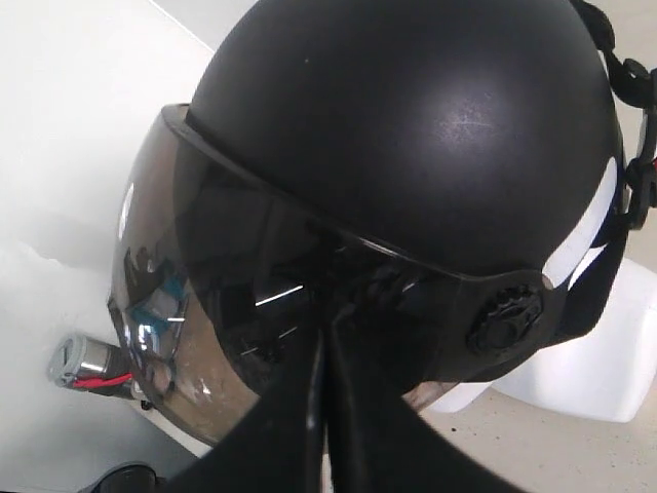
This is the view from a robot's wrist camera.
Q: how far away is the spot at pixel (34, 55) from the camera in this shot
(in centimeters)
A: 84.2 centimeters.
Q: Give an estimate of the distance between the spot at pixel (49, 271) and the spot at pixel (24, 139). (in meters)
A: 0.278 meters.
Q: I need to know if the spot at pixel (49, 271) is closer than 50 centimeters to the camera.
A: No.
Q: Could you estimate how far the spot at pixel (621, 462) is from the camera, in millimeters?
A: 416 millimeters.
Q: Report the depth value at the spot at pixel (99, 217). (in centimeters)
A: 102.1 centimeters.
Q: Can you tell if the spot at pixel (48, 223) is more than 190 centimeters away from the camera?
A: No.
